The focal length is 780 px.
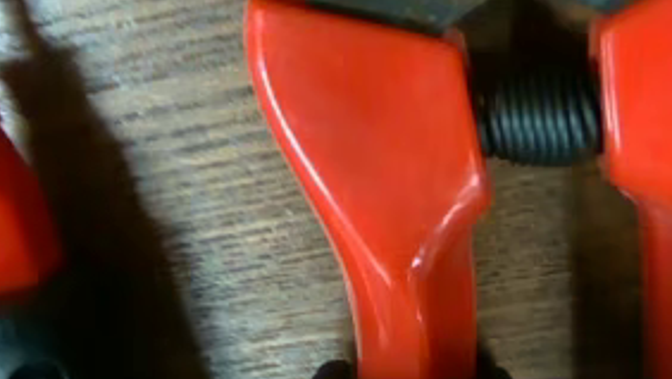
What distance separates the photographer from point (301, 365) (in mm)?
102

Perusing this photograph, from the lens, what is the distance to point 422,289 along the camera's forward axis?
0.250 feet

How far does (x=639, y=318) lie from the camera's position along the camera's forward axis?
9.1cm

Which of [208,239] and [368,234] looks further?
[208,239]

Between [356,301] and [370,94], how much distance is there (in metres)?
0.02

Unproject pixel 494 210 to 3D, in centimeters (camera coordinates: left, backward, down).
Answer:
(-1.8, -8.9, 0.2)

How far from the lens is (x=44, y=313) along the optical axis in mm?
81

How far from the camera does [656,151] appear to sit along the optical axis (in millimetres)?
63

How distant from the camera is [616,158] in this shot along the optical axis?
66mm

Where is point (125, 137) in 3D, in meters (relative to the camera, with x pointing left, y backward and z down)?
(0.025, -0.094, -0.006)

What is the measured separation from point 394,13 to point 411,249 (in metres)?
0.02

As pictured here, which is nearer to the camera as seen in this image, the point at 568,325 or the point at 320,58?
the point at 320,58

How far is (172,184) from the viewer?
0.10m

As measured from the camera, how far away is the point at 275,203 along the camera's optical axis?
94 millimetres

